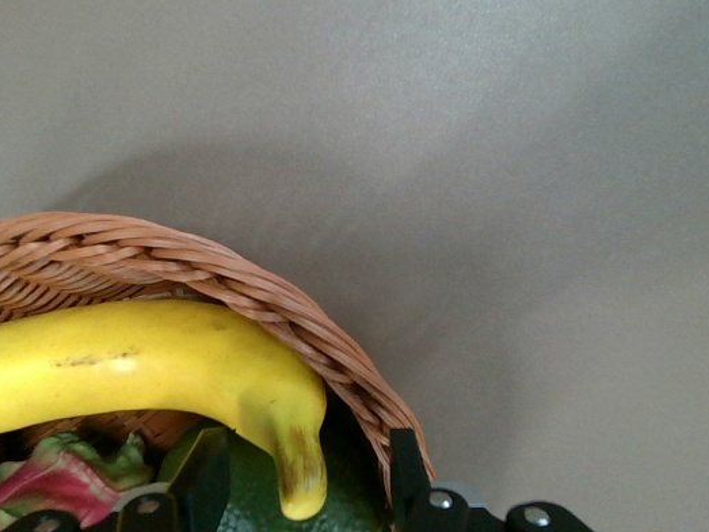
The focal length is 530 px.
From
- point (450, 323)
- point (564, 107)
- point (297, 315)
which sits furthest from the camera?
point (450, 323)

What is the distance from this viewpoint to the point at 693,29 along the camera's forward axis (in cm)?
19.5

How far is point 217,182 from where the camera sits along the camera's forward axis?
0.225 metres

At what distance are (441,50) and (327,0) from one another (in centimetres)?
4.9

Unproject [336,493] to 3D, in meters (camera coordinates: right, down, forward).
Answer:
(-0.006, 0.076, 0.175)

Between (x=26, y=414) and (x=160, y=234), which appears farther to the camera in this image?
(x=26, y=414)

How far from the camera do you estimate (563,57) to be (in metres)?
0.201

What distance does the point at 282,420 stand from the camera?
159 millimetres

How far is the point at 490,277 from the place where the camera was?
0.222 m

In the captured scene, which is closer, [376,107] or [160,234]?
[160,234]

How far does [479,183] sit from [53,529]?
17.9 cm

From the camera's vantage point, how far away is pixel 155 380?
0.578ft

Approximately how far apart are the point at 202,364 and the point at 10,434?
0.118 m

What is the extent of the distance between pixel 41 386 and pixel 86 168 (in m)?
0.099

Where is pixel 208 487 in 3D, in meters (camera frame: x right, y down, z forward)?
(-0.038, 0.057, 0.134)

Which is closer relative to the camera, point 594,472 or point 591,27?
point 591,27

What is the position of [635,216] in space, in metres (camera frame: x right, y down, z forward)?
(0.112, -0.020, 0.211)

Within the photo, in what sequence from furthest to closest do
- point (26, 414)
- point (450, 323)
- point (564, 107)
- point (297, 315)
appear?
1. point (450, 323)
2. point (564, 107)
3. point (26, 414)
4. point (297, 315)

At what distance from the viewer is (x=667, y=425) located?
228 mm

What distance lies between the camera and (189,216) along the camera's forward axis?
22.9 cm

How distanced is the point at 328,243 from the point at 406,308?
4.4 centimetres

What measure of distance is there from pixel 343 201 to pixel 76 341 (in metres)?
0.114

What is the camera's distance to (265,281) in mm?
161
